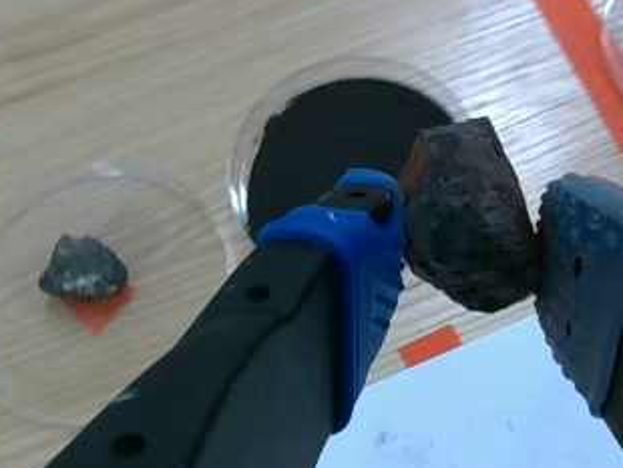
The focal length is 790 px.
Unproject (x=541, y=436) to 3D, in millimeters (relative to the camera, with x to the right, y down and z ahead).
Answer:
(73, 65, 246)

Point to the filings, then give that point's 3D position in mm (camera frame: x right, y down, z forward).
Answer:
[338,127], at (11, -40, 294)

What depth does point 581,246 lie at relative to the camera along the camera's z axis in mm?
124

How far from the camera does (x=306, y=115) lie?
29.8 cm

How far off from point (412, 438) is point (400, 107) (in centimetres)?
12.0

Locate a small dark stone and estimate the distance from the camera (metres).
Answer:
[81,266], 0.269 metres

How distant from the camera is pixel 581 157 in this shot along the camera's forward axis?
0.909ft

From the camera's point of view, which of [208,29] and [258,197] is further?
[208,29]

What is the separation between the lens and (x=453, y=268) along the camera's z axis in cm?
13.8

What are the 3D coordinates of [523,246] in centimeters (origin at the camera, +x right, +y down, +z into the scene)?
(3.8, 0.2, 13.7)

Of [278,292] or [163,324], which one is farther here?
[163,324]

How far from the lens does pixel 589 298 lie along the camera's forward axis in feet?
0.403

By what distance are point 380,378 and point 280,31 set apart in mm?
143

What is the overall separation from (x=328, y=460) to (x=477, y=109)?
0.447 feet

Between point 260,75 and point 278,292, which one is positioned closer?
point 278,292

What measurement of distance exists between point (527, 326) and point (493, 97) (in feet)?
0.290

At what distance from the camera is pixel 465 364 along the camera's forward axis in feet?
0.845

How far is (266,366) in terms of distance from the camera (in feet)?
0.308

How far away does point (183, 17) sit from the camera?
1.061ft

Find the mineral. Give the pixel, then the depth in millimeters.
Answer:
[465, 211], 136 millimeters
